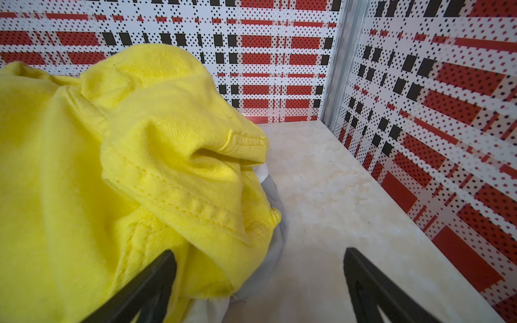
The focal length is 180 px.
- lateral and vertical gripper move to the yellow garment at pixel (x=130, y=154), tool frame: Left by 0.062 m, then up by 0.050 m.
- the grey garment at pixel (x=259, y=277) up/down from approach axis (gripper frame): Down by 0.100 m.
